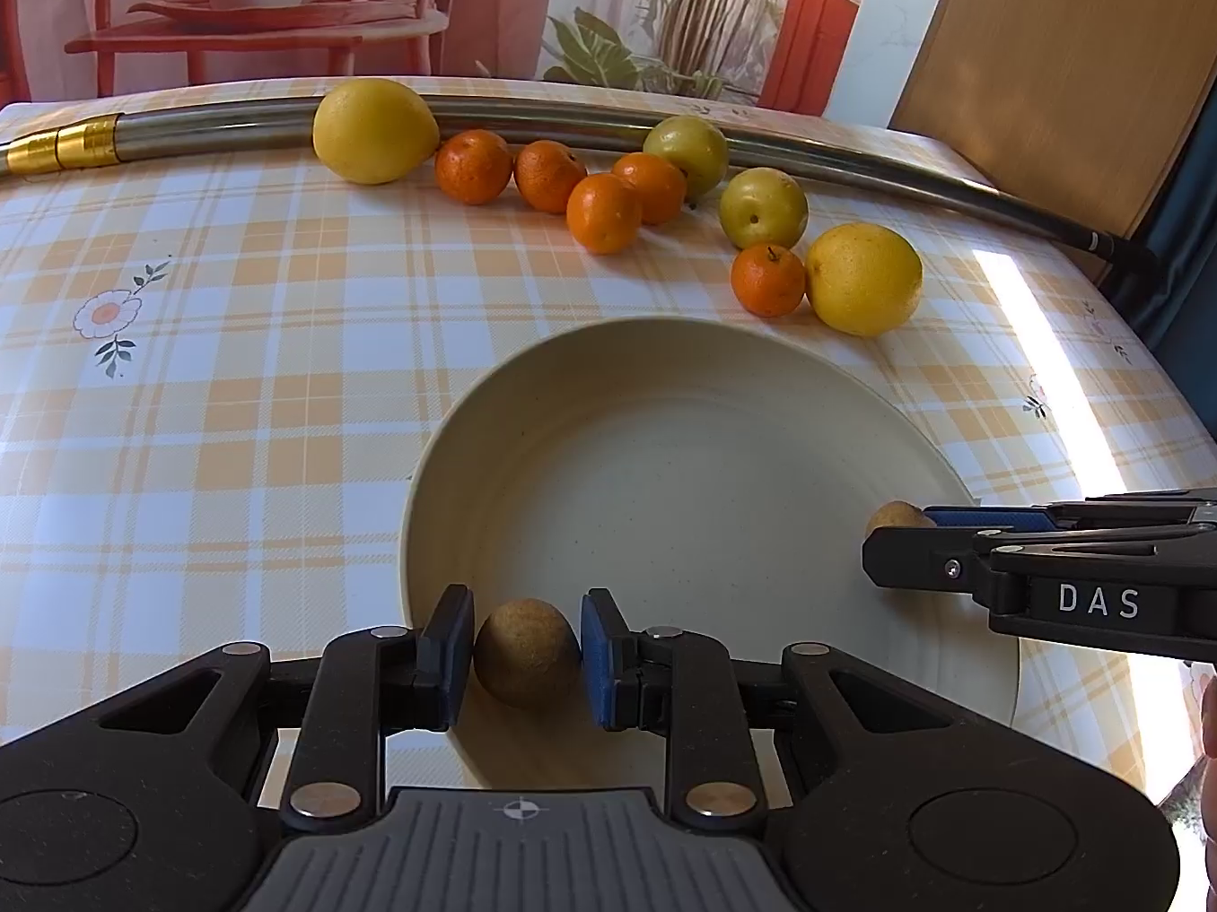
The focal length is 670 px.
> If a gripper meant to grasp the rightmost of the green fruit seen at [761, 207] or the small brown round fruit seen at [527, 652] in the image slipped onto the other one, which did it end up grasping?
The small brown round fruit.
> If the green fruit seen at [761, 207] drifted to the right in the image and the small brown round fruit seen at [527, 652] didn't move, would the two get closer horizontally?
No.
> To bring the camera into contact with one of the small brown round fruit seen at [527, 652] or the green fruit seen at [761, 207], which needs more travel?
The green fruit.
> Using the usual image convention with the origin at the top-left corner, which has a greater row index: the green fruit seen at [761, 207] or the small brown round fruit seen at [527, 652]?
The small brown round fruit.
